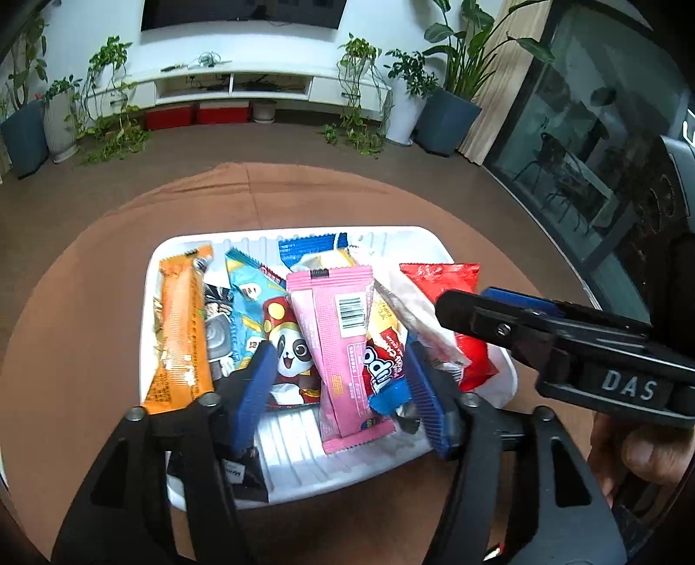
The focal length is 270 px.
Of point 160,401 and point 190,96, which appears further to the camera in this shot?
point 190,96

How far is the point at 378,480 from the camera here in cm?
14.3

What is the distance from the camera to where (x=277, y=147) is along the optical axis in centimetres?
161.6

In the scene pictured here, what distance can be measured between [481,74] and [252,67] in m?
1.848

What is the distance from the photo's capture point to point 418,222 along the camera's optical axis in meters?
0.357

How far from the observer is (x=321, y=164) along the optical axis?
1.576 m

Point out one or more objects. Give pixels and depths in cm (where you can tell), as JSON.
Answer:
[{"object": "white tray", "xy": [303, 460], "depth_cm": 13.8}, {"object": "white TV stand", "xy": [234, 85]}, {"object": "brown cloth", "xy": [87, 304]}, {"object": "glass-fronted cabinet", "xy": [578, 143]}]

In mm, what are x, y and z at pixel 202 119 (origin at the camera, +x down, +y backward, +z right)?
(-1246, -1582, -1057)

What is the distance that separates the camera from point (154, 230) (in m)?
0.227

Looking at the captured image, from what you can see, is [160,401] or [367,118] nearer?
[160,401]

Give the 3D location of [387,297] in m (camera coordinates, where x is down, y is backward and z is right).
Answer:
(0.010, -0.175, 0.030)

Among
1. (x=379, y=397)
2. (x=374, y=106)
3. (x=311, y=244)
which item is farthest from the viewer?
(x=374, y=106)

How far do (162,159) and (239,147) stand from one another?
53.6 centimetres

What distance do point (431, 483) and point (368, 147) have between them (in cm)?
208.0

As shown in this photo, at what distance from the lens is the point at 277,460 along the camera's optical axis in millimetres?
136

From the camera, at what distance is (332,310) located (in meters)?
0.145

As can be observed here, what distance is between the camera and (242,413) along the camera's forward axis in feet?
0.242

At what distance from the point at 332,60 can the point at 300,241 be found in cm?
214.4
